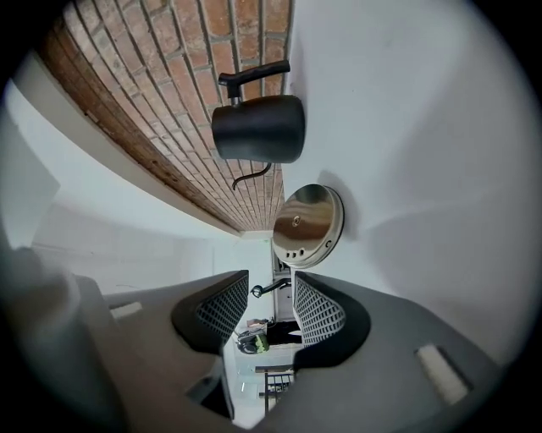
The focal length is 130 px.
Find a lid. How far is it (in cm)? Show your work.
Pixel: (307, 224)
Edge pixels: (283, 263), (332, 190)
Size in the image = √((332 − 283)² + (263 − 190)²) = 88 px
Actual size ≈ 8.2 cm
Distance = focal length × actual size / size in the image = 130 × 8.2 / 88 = 12.1 cm
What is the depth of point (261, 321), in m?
2.366
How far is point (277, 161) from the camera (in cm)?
22.5
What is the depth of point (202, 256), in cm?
280.9
